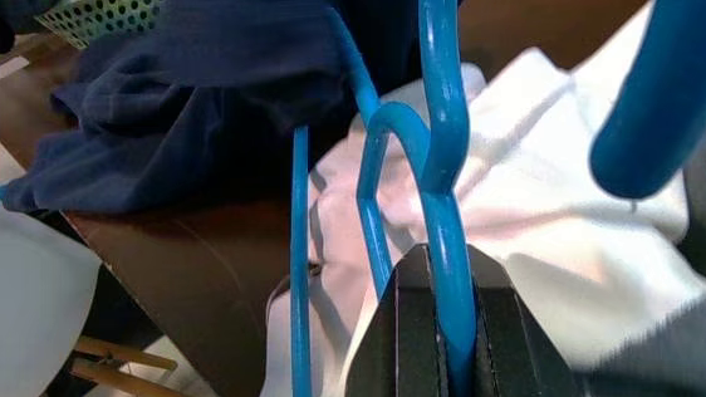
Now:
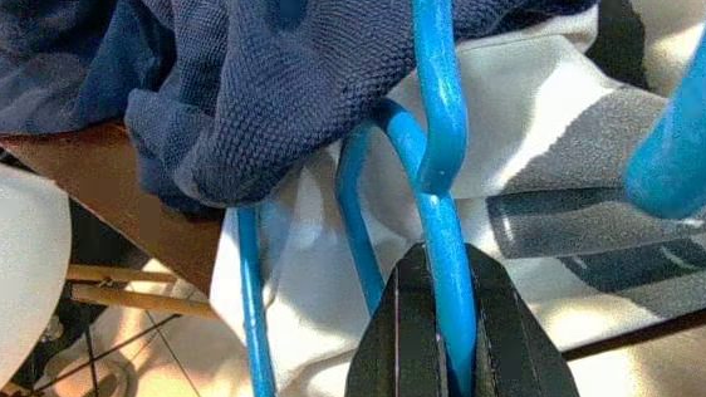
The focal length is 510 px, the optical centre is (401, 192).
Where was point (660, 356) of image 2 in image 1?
out of view
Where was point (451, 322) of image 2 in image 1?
moved
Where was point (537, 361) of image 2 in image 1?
on the gripper
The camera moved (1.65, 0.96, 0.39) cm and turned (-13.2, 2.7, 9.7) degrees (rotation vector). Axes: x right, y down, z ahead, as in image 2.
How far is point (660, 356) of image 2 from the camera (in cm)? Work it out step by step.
In image 1: out of view, so can't triangulate
Estimated depth ≈ 13.8 cm
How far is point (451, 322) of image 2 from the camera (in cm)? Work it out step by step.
In image 1: it moved, so can't triangulate
Estimated depth ≈ 7.6 cm
